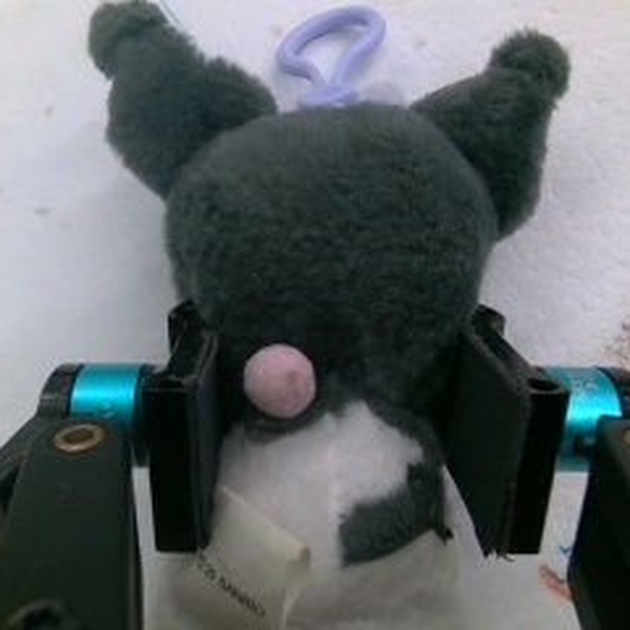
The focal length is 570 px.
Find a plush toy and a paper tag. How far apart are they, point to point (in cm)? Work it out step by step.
Plush toy: at (342, 206), depth ≈ 7.8 cm
Paper tag: at (240, 584), depth ≈ 7.6 cm
Difference in the image plane ≈ 5.3 cm
Depth difference = 7.8 − 7.6 = 0.2 cm
Total distance = √(difference in the image plane² + depth difference²) = √(5.3² + 0.2²) = 5.3 cm
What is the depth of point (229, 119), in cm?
9.0
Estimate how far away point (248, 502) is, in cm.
7.9
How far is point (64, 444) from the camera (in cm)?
6.7
